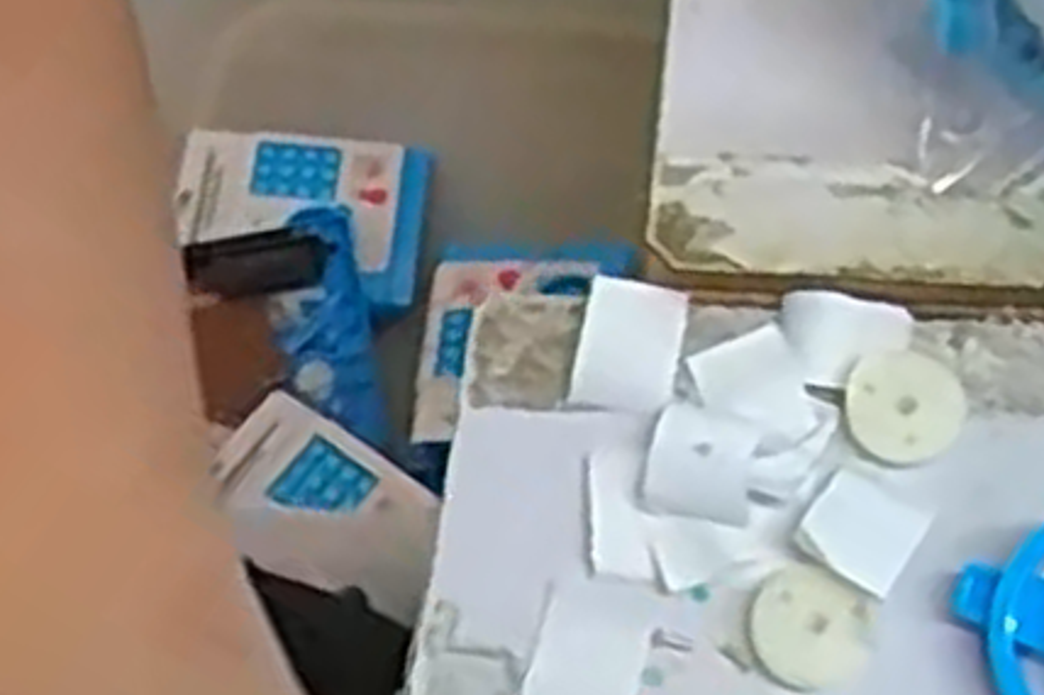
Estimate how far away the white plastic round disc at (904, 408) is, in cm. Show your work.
Opposite edges: (840, 408), (968, 408)
Real size ≈ 2.5 cm
Size in pixels = 968 − 840 = 128 px
Focal length ≈ 1730 px
Distance from the camera = focal length × real size ÷ size in pixels = 1730 × 2.5 ÷ 128 = 33.8 cm
